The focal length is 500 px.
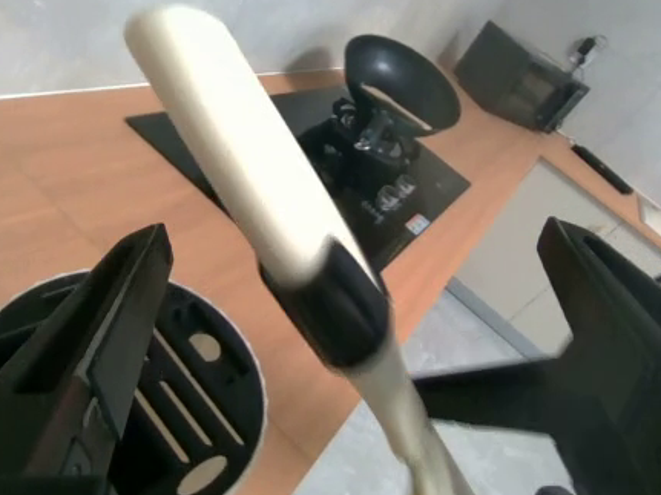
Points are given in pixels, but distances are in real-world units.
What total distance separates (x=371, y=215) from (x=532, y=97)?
1193 millimetres

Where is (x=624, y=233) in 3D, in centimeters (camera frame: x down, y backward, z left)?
(-4.5, -168.9, -97.8)

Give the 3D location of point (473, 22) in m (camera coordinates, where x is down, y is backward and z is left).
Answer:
(-0.836, -1.895, -0.527)

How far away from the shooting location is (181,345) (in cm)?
26.8

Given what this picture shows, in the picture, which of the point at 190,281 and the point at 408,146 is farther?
the point at 408,146

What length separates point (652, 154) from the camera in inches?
75.47

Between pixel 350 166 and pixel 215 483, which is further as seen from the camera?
pixel 350 166

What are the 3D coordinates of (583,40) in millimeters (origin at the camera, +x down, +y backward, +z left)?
(-778, -1922, -949)

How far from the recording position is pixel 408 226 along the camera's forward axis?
895 mm

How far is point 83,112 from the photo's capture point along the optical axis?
0.702 m

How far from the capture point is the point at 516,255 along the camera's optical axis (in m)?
1.927

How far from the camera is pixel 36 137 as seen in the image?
616 mm

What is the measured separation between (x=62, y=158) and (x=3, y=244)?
0.172 metres

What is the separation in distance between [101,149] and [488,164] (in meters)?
1.016

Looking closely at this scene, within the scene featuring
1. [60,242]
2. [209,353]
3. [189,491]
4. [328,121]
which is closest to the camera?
[189,491]

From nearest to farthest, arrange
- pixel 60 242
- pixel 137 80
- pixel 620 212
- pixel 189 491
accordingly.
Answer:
pixel 189 491 < pixel 60 242 < pixel 137 80 < pixel 620 212

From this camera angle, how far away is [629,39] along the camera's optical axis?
1.852 meters

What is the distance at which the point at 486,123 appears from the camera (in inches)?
64.55

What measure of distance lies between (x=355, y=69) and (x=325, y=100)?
0.094m

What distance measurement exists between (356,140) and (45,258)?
1.943ft

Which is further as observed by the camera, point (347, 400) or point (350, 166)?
point (350, 166)

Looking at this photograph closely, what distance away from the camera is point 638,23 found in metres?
1.828

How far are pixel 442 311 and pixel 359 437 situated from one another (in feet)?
2.310
